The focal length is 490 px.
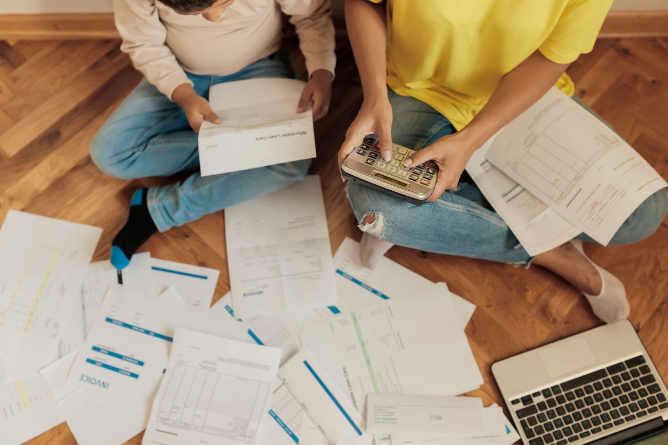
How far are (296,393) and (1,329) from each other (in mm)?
599

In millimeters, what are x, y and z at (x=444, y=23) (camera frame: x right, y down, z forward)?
(172, -311, 762)

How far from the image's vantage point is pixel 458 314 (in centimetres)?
99

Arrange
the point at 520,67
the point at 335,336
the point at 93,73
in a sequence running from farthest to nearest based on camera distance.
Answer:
1. the point at 93,73
2. the point at 335,336
3. the point at 520,67

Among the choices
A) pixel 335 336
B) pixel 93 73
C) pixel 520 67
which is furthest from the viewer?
pixel 93 73

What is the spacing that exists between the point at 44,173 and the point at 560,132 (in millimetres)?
1109

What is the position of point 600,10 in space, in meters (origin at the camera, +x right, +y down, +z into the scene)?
(0.39, -0.31, 0.71)

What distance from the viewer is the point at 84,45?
4.22 ft

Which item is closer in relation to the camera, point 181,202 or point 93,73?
point 181,202

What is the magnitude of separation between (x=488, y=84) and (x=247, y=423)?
75cm

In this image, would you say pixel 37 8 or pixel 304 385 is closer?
pixel 304 385

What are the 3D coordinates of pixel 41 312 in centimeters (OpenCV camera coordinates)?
(-59, 18, 98)

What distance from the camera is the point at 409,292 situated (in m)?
1.00

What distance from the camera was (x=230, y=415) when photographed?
2.95 ft

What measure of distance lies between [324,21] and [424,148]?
1.26 ft

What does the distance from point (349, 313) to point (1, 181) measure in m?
0.85

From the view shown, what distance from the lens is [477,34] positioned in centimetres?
78

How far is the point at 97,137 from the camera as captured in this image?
101 centimetres

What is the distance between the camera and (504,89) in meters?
0.81

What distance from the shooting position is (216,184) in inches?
39.0

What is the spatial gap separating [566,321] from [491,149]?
15.1 inches

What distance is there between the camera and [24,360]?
0.95 metres
